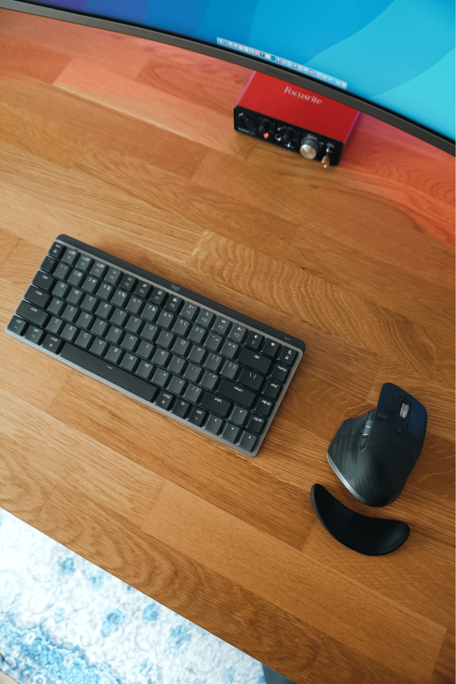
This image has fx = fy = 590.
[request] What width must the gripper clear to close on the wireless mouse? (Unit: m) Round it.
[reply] 0.09
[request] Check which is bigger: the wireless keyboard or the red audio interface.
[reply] wireless keyboard
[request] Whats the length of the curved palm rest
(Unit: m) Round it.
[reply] 0.10
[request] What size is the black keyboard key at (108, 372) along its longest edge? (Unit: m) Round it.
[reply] 0.12
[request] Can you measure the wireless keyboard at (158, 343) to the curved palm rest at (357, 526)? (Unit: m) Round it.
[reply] 0.29
